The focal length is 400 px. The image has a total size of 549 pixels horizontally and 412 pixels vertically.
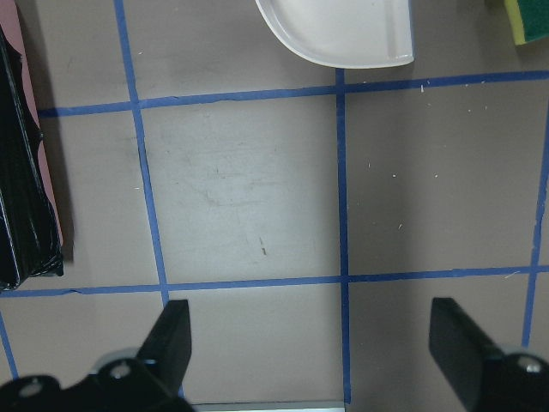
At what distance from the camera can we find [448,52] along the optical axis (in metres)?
0.443

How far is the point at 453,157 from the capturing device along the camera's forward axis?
1.554 ft

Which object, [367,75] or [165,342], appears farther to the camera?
[367,75]

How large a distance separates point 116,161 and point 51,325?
25.7 cm

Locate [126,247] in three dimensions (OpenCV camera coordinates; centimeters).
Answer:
(-20.0, 5.5, 51.8)

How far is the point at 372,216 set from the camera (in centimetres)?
49.6

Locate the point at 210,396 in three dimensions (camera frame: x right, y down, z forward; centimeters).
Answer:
(-10.2, 27.5, 57.6)

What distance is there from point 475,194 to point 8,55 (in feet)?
1.765

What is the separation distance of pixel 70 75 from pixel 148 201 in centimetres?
16.8

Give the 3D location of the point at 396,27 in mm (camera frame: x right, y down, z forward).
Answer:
(124, -192, 432)

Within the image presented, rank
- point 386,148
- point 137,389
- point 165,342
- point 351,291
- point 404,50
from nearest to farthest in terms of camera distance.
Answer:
1. point 137,389
2. point 165,342
3. point 404,50
4. point 386,148
5. point 351,291

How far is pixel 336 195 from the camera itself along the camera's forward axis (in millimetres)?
491

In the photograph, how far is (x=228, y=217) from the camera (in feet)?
1.648

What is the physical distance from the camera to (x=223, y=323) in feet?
1.783

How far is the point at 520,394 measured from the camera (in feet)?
0.311

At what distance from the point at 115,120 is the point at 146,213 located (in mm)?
117

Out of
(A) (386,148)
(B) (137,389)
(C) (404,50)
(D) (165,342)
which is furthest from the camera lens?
(A) (386,148)

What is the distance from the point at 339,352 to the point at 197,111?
0.368m

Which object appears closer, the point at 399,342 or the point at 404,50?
the point at 404,50

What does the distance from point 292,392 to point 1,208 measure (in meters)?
0.432

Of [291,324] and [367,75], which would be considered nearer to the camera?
[367,75]

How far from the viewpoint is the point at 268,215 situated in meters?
0.500

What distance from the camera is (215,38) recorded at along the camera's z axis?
446 millimetres
